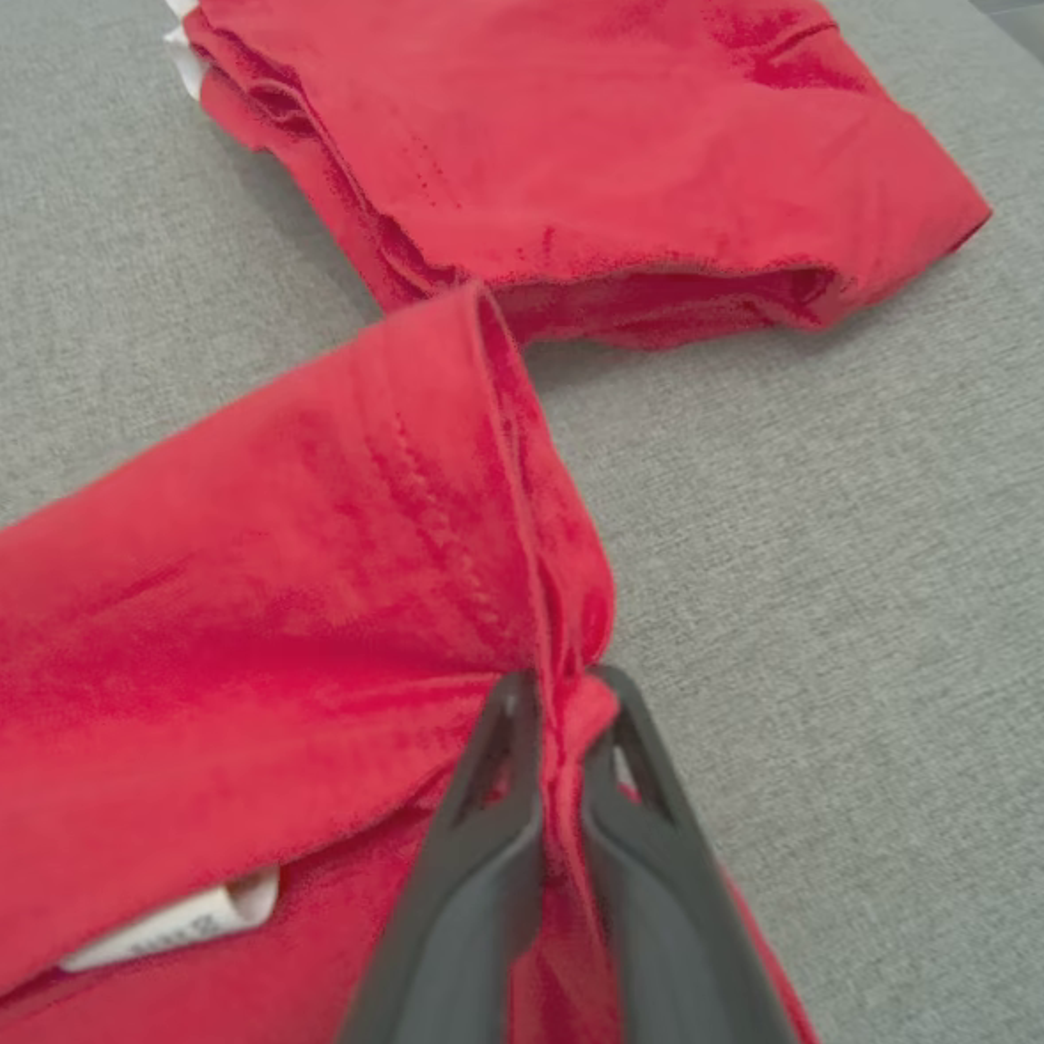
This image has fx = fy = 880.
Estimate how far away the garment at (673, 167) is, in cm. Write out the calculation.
Actual size ~ 15.9 cm
Endpoints: (288, 167), (956, 167)
Size in pixels = 956 - 288 = 668 px
Depth = focal length * actual size / size in pixels = 880 * 15.9 / 668 = 20.9 cm
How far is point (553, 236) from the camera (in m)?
0.175
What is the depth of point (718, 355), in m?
0.218
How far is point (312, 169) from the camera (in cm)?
18.9
